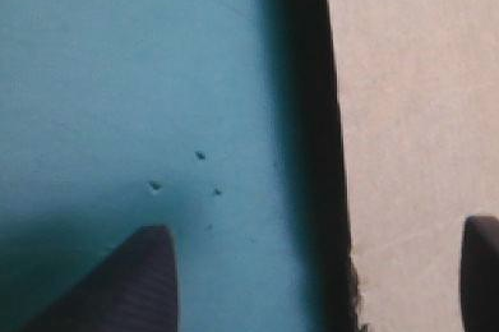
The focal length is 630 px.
- the box located at (x=483, y=18) lateral offset from jaws: Right by 6.1 cm.
